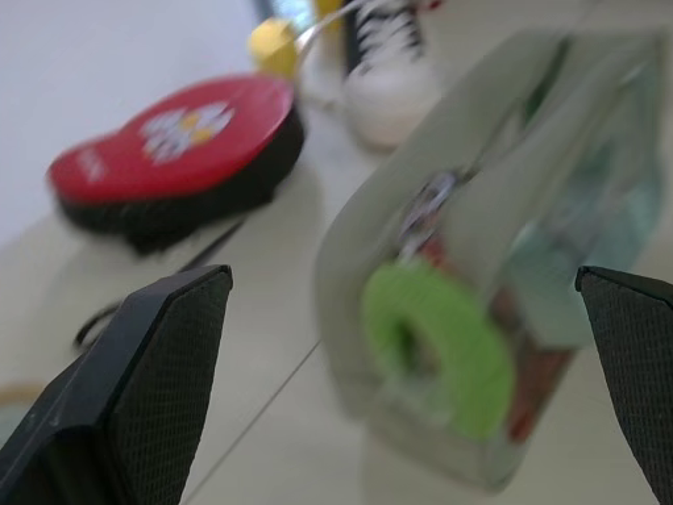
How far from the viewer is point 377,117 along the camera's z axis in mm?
497

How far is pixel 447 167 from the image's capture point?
0.233 metres

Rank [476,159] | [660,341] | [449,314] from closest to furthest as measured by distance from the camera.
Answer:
1. [660,341]
2. [449,314]
3. [476,159]

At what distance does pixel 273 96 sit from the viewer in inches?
19.92

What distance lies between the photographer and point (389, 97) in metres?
0.488

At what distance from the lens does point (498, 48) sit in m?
0.290

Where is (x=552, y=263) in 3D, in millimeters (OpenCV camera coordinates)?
(92, 5, 220)

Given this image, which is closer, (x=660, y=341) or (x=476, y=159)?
(x=660, y=341)

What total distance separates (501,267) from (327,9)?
597 millimetres

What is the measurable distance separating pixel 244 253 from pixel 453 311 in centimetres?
31.1

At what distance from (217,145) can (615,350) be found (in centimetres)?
42.6

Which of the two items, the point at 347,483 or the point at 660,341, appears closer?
the point at 660,341

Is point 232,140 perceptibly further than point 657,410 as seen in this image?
Yes

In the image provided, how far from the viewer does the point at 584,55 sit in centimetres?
26.9

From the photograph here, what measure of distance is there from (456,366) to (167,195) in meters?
0.343

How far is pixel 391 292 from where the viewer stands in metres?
0.194

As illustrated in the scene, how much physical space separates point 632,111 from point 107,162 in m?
0.425

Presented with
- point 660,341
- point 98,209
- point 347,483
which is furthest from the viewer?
point 98,209

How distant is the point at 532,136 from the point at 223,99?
1.242 feet

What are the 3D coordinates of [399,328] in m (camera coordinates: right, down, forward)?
(0.024, 0.029, 0.200)

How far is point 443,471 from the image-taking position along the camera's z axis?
0.283m

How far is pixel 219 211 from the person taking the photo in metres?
0.471

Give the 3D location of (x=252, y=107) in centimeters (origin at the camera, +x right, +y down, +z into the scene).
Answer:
(-8.1, -13.9, 50.2)
